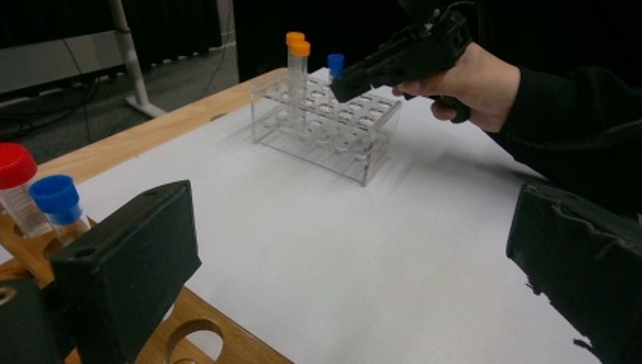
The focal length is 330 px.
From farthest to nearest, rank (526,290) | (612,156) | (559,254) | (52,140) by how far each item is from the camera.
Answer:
(52,140), (612,156), (526,290), (559,254)

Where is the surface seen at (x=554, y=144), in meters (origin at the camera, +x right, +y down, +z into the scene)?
(0.231, -0.037, 0.323)

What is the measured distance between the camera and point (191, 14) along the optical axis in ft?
7.41

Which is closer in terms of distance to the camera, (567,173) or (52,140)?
(567,173)

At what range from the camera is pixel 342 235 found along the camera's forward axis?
30.2 centimetres

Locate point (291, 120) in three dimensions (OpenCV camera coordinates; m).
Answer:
(-0.033, -0.070, 0.370)

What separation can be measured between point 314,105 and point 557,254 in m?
0.30

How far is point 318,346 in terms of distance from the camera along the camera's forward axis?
0.22m

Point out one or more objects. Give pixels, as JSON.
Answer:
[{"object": "clear tube rack", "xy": [326, 125]}]

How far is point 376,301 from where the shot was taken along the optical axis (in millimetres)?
252

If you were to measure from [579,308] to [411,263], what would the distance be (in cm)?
21.9

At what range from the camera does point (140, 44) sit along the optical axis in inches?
81.08

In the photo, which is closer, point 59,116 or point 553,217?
point 553,217

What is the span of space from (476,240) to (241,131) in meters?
0.31

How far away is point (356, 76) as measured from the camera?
1.105 feet

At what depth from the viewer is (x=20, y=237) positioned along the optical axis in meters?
0.17

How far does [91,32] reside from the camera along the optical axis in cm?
180.0

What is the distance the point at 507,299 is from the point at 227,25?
2853 millimetres
